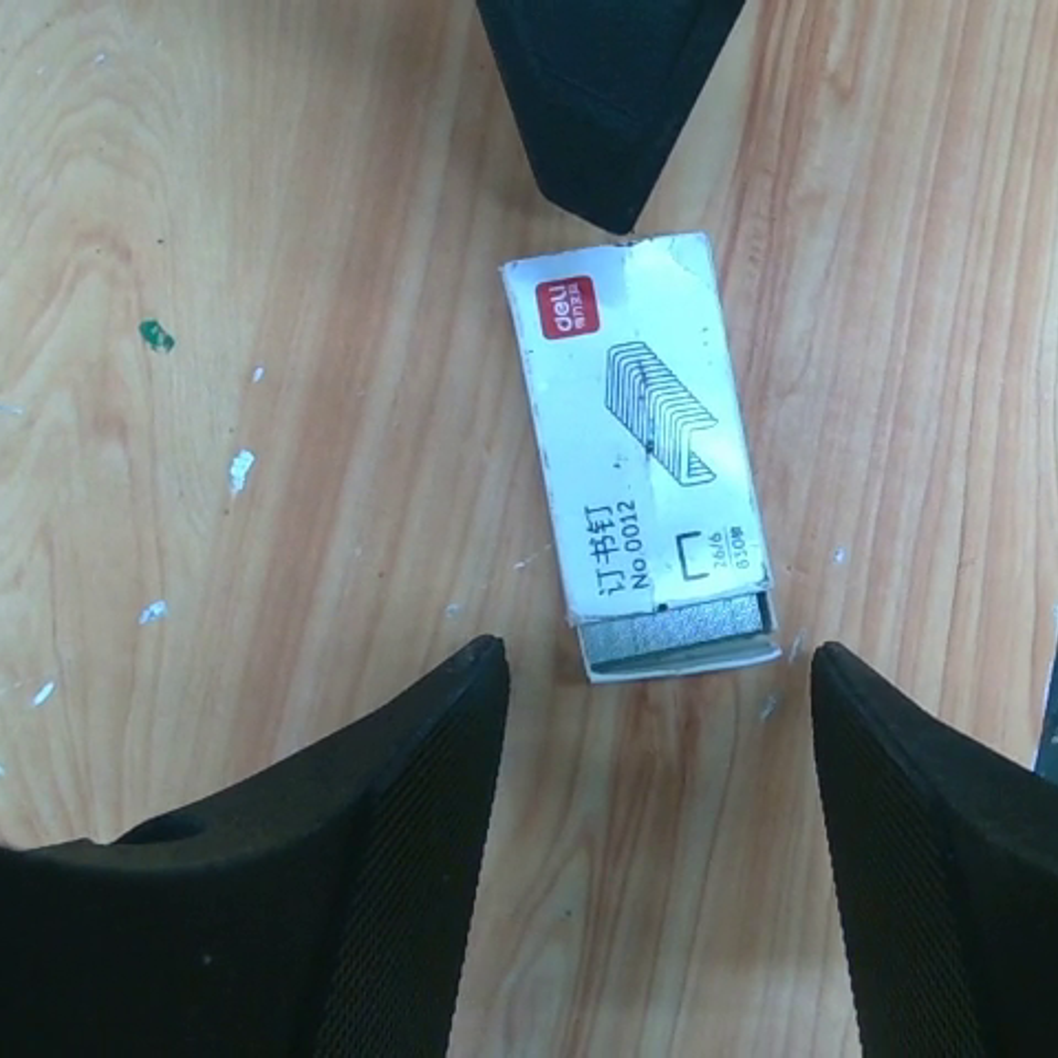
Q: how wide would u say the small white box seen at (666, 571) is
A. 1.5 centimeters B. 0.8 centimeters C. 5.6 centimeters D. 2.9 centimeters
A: D
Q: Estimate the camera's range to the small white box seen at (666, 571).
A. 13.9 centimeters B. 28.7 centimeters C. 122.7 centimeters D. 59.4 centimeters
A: A
